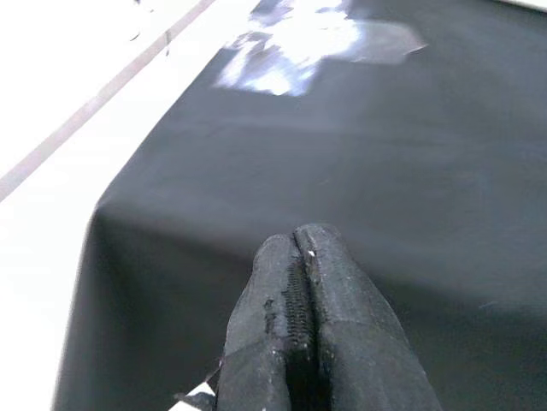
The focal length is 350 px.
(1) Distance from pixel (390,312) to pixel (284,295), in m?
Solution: Roughly 0.020 metres
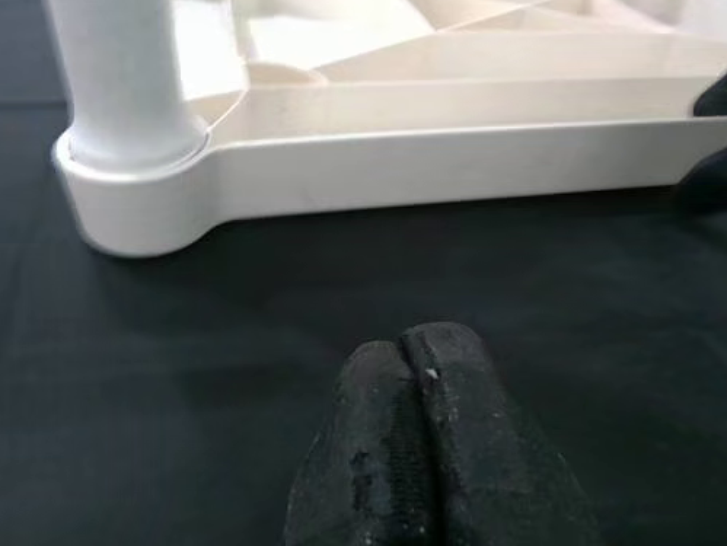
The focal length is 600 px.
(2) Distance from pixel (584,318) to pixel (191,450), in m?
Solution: Roughly 0.150 metres
